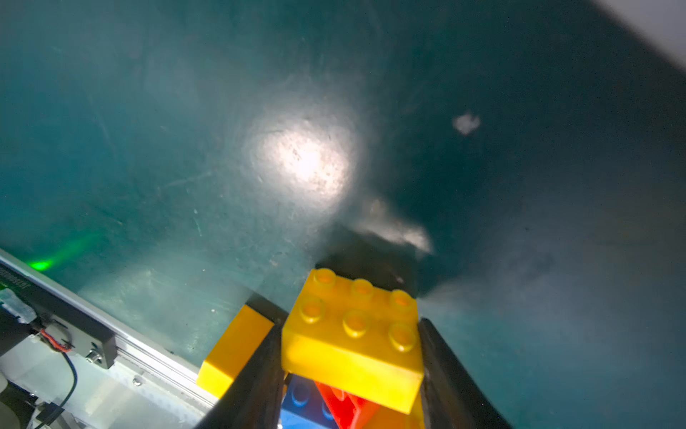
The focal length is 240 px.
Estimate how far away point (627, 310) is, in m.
0.083
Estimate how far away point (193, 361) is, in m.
0.202
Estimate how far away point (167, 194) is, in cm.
11.6
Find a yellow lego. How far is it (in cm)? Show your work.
Pixel: (351, 346)
Endpoints: (291, 311), (421, 359)
Size in pixels = sqrt((421 - 291)^2 + (359 - 311)^2) = 139 px
Physical size ≈ 4.8 cm
Depth = focal length * physical size / size in pixels = 240 * 4.8 / 139 = 8.3 cm
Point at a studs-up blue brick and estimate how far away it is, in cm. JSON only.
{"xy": [306, 413], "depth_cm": 11.5}
